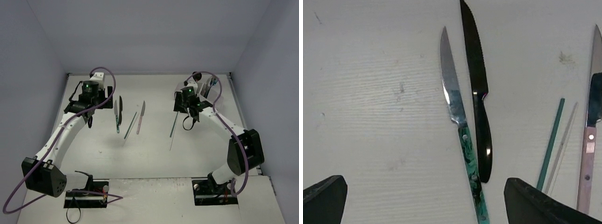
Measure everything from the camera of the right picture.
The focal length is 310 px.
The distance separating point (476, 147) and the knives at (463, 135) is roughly 2.0 centimetres.
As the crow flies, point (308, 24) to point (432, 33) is 14.7 centimetres.
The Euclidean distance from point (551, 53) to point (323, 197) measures 32.1 centimetres.
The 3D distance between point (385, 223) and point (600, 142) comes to 26.1 centimetres.
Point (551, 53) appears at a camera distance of 37.3 centimetres.
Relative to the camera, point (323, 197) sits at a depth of 11.7 centimetres.
